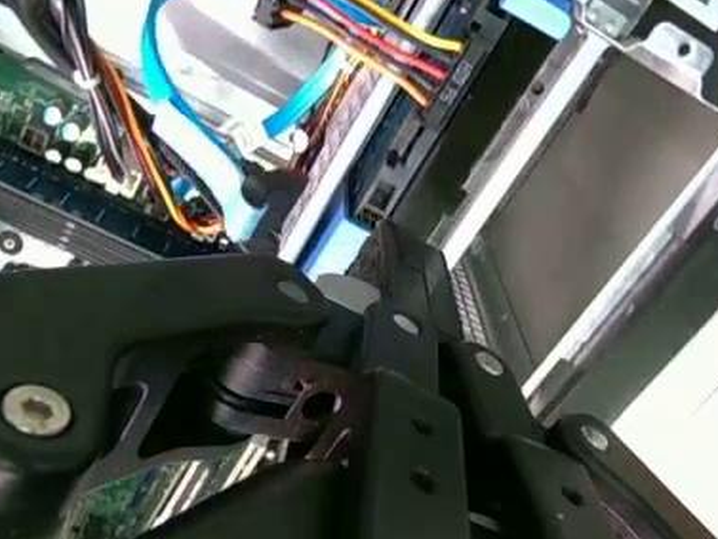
The z-distance from the camera to the point at <349, 372> is 4.4 in.
Between the point at <183, 425> and the disk at <410, 120>, the more distant from the lens is the disk at <410, 120>.
The camera is separated from the point at <402, 427> by 3.5 in.
Looking at the point at <656, 166> and the point at <290, 406>, what sits nearer the lens is the point at <290, 406>.
Behind the point at <37, 442>, at a greater camera distance, sits the point at <122, 490>, by 14.3 in.
